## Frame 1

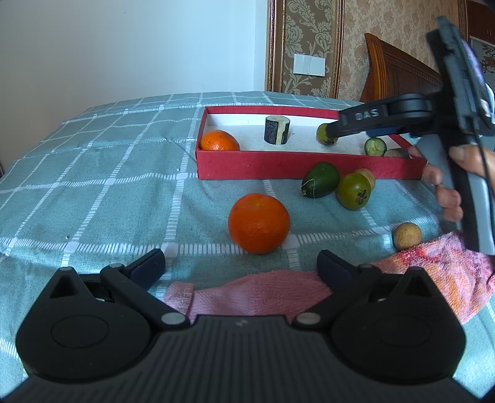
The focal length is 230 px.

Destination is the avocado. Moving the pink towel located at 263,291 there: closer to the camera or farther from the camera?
farther

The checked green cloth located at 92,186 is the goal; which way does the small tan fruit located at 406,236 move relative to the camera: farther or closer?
farther

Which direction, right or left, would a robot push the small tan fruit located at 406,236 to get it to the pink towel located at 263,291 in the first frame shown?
left

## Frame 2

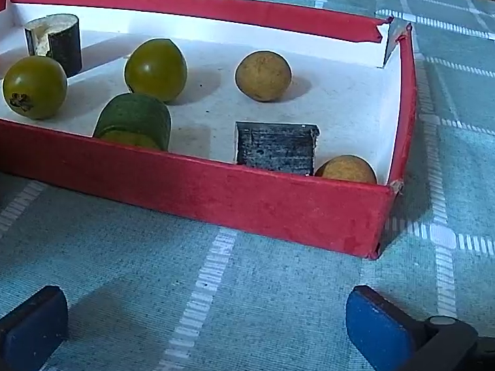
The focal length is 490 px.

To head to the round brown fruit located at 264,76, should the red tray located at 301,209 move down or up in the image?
up

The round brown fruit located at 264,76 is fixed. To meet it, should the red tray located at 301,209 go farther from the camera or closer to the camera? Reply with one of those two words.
farther

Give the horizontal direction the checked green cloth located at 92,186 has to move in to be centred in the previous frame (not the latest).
right

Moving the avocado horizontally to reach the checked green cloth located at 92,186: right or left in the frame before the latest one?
left

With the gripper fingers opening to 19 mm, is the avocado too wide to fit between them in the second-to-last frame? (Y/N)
Y

